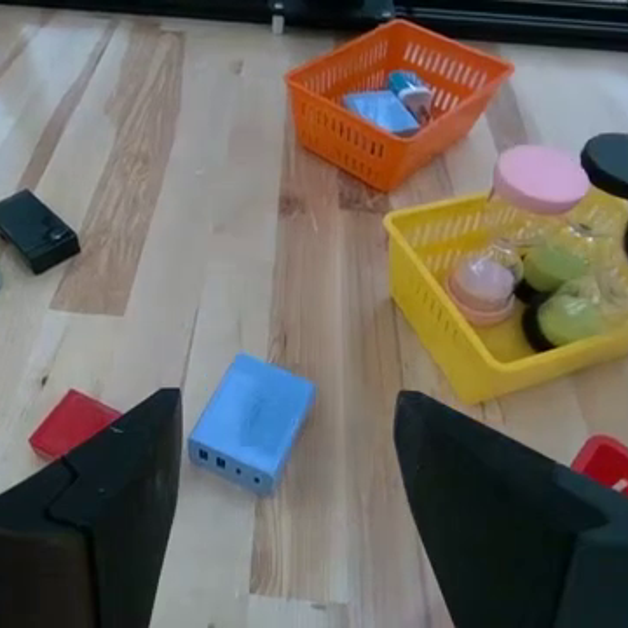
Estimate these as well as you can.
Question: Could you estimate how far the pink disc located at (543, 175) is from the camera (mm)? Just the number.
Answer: 275

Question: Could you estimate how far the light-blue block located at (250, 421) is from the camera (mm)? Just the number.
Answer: 270

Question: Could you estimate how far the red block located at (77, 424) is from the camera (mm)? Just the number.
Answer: 276

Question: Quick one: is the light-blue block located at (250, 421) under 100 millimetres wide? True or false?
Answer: true

